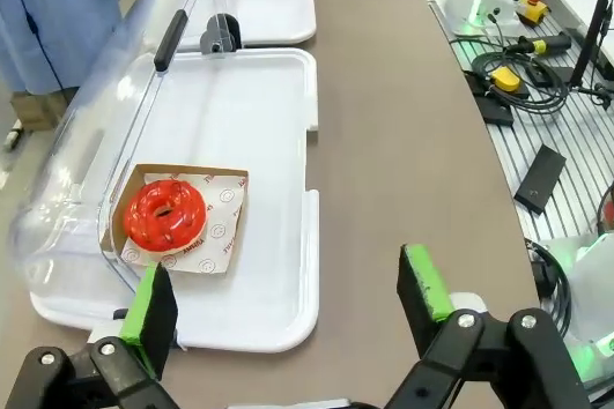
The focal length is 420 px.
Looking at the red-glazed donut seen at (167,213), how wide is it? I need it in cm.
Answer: 8.8 cm.
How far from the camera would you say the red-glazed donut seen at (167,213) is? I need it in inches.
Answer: 17.5 in.
